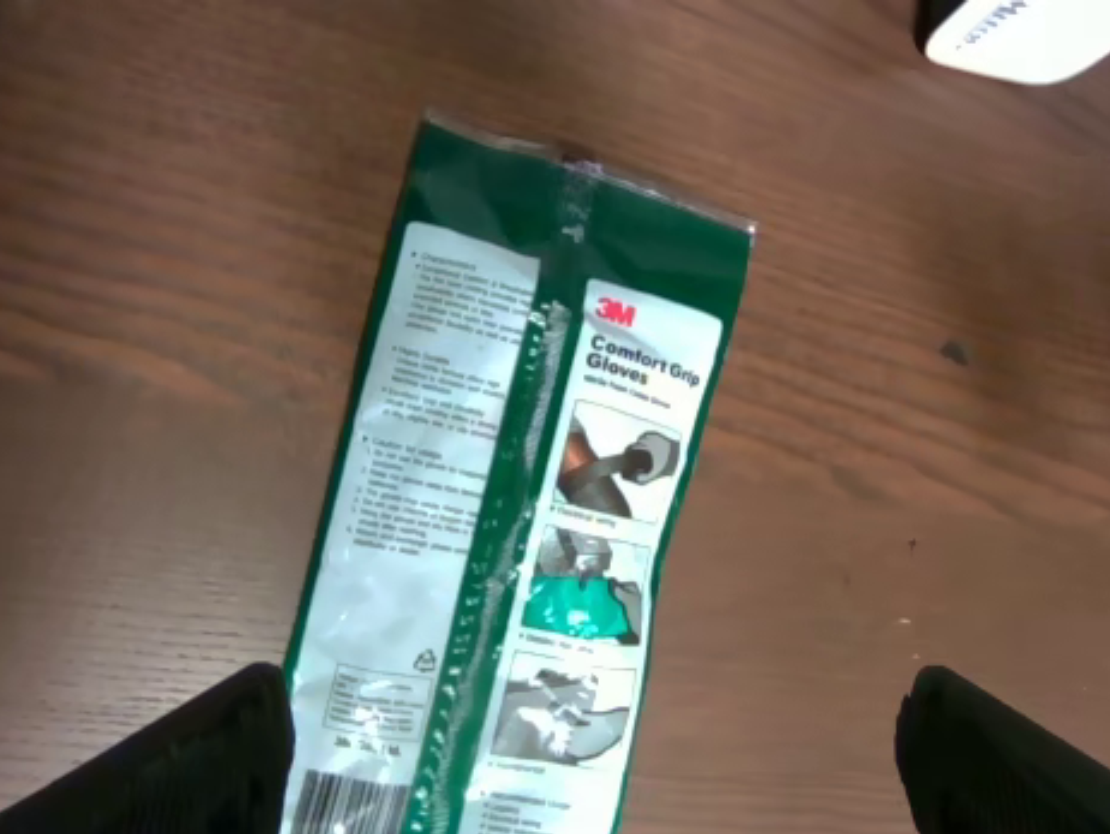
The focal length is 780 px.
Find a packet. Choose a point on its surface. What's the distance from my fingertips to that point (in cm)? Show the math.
Where the fingertips would meet: pixel (581, 710), depth ≈ 9.5 cm
Packet: pixel (561, 284), depth ≈ 29.3 cm
Forward = object depth − fingertip depth = 29.3 − 9.5 = 19.8 cm
Right of the fingertips ≈ -1.0 cm
Down from the fingertips ≈ -8.9 cm
Total distance = √(forward² + right² + down²) = √(19.8² + (-1.0)² + (-8.9)²) = 21.7 cm
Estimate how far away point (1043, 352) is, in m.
0.383
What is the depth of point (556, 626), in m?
0.289
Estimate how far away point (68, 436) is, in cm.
25.5
